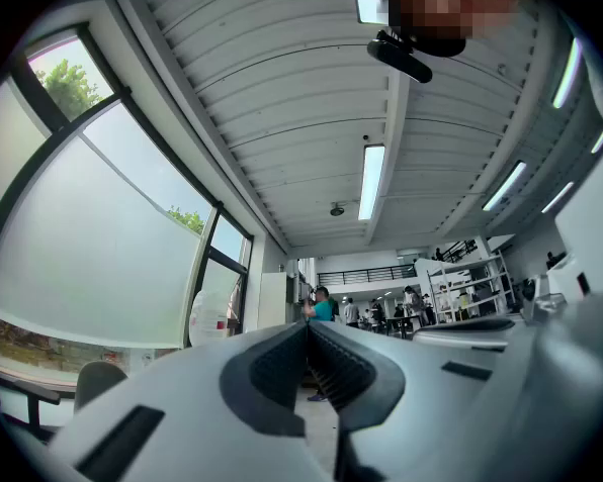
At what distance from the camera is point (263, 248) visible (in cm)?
254.0

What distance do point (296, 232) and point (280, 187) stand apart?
1.24 meters

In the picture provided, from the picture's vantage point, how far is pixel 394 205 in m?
2.38

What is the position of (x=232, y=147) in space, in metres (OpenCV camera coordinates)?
(-0.810, -1.106, 1.551)

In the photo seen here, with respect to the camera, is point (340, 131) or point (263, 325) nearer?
point (340, 131)

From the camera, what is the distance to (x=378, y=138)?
1427mm

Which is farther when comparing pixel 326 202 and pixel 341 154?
pixel 326 202

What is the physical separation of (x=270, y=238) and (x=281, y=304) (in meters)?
1.28

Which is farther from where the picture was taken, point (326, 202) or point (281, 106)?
point (326, 202)

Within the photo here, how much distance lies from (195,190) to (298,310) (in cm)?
237.7

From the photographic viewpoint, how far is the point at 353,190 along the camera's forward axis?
7.026 ft

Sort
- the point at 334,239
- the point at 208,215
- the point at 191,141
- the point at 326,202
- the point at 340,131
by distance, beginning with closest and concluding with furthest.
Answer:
the point at 191,141, the point at 340,131, the point at 208,215, the point at 326,202, the point at 334,239

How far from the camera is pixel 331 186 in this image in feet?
6.86

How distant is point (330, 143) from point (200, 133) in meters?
1.38

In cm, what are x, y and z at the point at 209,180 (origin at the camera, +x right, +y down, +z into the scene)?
(-109.2, -73.1, 161.2)

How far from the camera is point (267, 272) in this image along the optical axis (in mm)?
2555

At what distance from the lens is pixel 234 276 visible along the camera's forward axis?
2.15 m

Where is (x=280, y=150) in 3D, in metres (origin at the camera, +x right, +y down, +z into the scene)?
(-0.241, -1.056, 1.620)

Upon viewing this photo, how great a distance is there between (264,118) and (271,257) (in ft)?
7.12

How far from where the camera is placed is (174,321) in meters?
1.12

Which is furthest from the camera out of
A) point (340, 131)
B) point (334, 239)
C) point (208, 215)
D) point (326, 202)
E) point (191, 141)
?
point (334, 239)

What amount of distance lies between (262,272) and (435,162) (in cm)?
302.5

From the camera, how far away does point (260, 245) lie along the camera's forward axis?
258.5cm
